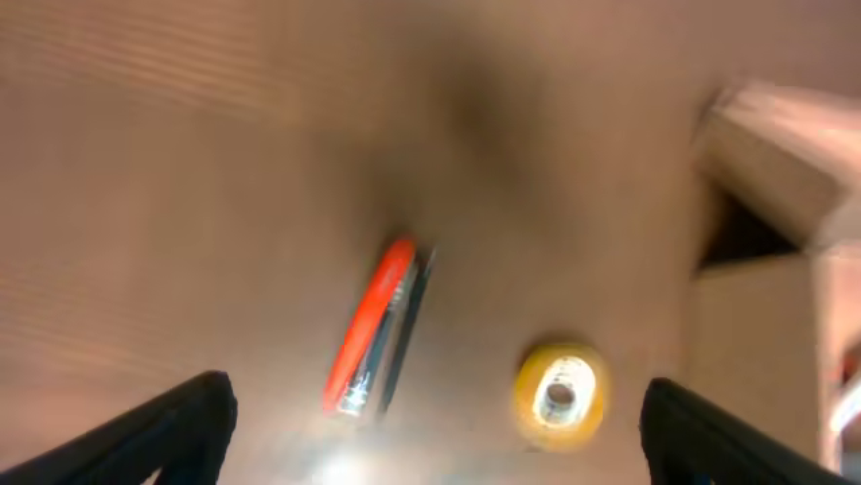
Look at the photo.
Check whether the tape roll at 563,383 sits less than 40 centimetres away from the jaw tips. yes
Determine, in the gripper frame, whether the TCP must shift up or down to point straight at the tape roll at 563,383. down
